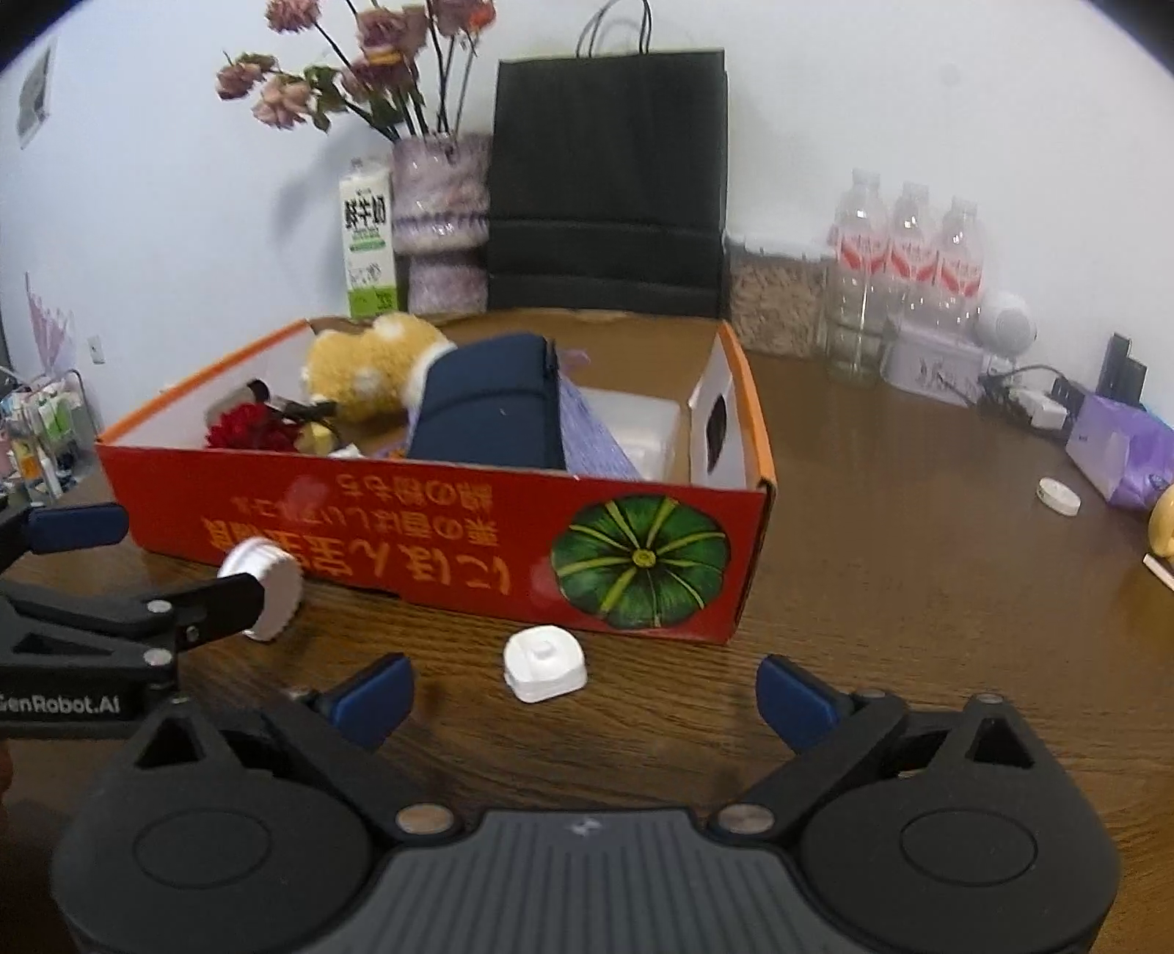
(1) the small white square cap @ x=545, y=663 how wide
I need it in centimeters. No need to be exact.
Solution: around 3 cm
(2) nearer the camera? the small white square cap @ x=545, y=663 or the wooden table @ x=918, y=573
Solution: the small white square cap
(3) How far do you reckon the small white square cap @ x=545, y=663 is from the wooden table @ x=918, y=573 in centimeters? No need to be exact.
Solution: around 19 cm
